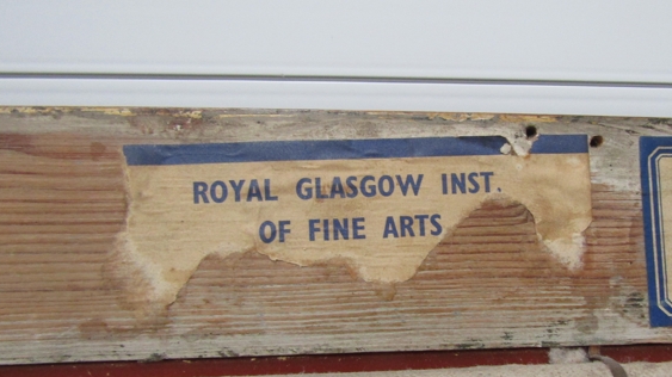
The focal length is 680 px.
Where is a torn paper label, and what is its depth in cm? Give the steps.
Location: (340, 199)
Endpoints: (129, 217), (587, 185)
Apparent span = sqrt((587 - 129)^2 + (217 - 185)^2) = 459 px
True span: about 10.2 cm
Distance = focal length * true span / apparent span = 680 * 10.2 / 459 = 15.1 cm
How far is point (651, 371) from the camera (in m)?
0.154
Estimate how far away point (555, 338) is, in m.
0.156
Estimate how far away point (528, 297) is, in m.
0.154
